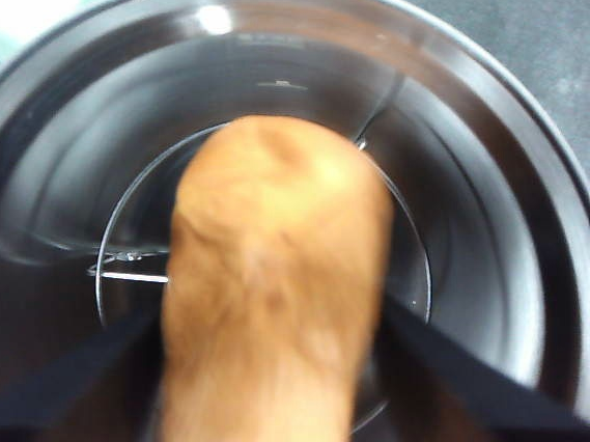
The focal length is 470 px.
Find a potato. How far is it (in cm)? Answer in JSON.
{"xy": [274, 276], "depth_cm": 8.6}
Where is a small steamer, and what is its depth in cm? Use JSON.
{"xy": [507, 204], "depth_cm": 10.7}
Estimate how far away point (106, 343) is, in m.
0.092
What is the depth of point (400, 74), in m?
0.114
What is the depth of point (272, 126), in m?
0.100
